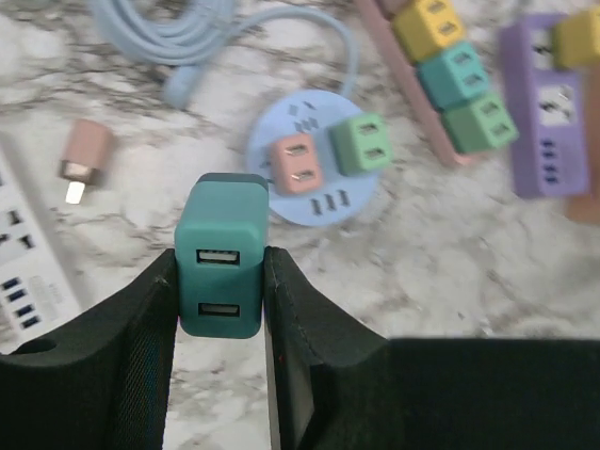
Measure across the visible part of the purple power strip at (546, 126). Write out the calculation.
Real size ≈ 15.8 cm
Edges: (534, 14), (554, 196)
Size in pixels = √((554 - 534)² + (196 - 14)²) = 183 px
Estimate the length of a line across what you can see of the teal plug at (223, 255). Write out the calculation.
Real size ≈ 2.5 cm
Edges: (175, 253), (263, 257)
Size in pixels = √((263 - 175)² + (257 - 253)²) = 88 px
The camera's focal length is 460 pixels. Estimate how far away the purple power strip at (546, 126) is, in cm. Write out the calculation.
Depth = focal length × real size / size in pixels = 460 × 15.8 / 183 = 39.7 cm
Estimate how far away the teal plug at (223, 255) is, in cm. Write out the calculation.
Depth = focal length × real size / size in pixels = 460 × 2.5 / 88 = 13.1 cm
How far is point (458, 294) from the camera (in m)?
0.414
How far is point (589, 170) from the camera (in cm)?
41.3
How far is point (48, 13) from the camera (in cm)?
36.2
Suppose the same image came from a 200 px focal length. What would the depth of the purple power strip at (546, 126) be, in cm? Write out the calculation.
Depth = focal length × real size / size in pixels = 200 × 15.8 / 183 = 17.3 cm
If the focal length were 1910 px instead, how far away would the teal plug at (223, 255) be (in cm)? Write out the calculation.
Depth = focal length × real size / size in pixels = 1910 × 2.5 / 88 = 54.3 cm
